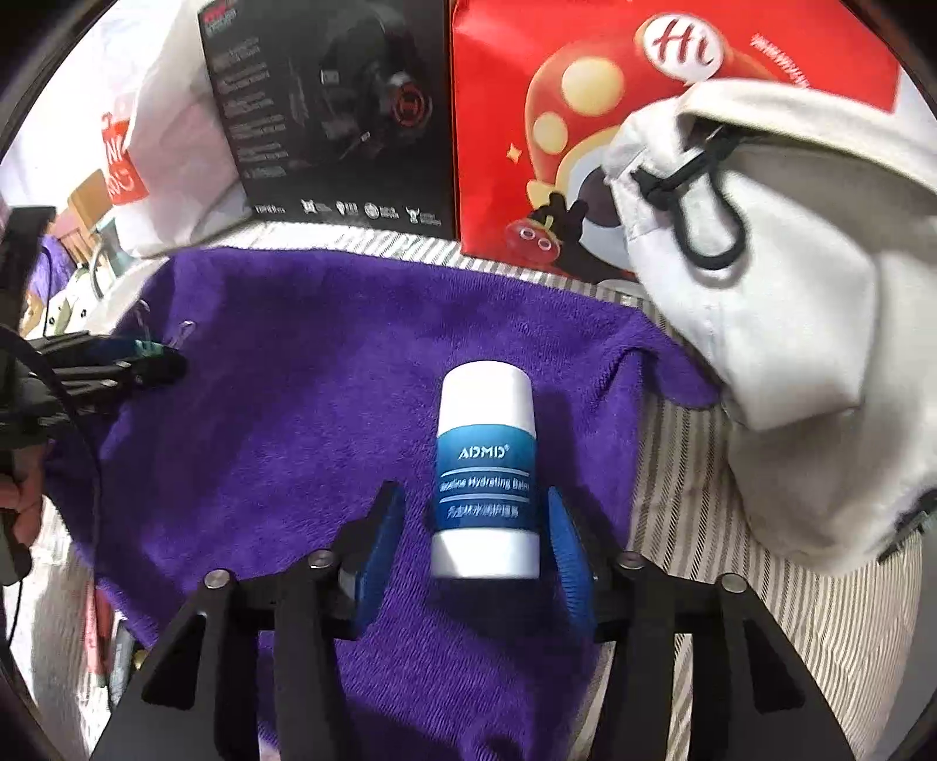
the blue label at (486, 479) to the purple towel at (320, 357) dist: 11.8 centimetres
closer to viewer the blue label vs the purple towel at (320, 357): The blue label
width (the blue label): 3.2 centimetres
